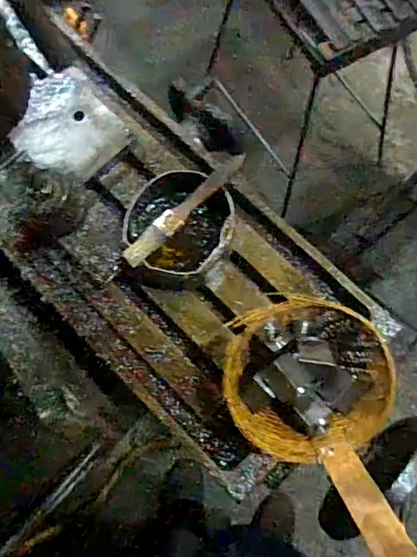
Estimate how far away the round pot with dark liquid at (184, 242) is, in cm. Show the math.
Opposite edges: (178, 169), (178, 288)
Actual size across the line of sight ≈ 12.1 cm
Size in pixels = 288 - 169 = 119 px
Focal length ≈ 480 px
Depth = focal length * actual size / size in pixels = 480 * 12.1 / 119 = 48.8 cm
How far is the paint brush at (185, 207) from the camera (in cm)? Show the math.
Opposite edges: (127, 263), (241, 153)
Actual size across the line of sight ≈ 15.2 cm
Size in pixels = sqrt((241 - 127)^2 + (263 - 153)^2) = 158 px
Depth = focal length * actual size / size in pixels = 480 * 15.2 / 158 = 46.2 cm
